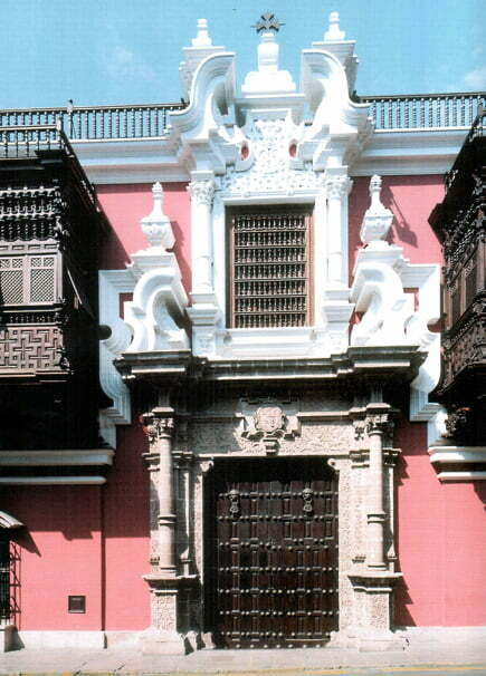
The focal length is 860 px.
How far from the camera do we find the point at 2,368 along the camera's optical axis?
12094mm

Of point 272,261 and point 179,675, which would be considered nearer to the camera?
point 179,675

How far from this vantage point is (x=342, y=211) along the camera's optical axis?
1359cm

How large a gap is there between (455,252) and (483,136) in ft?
6.82

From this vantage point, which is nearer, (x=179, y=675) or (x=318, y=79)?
(x=179, y=675)

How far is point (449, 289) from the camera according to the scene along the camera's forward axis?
13.3 metres

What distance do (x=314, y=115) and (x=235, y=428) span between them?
5297 millimetres

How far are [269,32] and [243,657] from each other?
9.88m

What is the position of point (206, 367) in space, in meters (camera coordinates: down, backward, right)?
(0.45, -12.98, -0.56)

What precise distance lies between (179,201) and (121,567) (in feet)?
19.3

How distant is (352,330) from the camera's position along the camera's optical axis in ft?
43.6

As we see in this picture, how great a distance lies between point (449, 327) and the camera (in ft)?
43.2

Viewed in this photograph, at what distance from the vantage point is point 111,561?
520 inches

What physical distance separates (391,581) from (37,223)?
24.0 ft

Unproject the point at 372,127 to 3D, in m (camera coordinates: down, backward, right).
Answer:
(-3.33, -13.59, 2.05)

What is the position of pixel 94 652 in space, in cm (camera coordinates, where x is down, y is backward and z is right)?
(467, -1275, -221)

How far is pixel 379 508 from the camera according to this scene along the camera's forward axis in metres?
12.6

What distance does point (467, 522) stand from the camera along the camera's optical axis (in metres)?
13.0

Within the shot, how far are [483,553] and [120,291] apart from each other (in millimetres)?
6934

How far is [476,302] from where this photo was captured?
1162cm
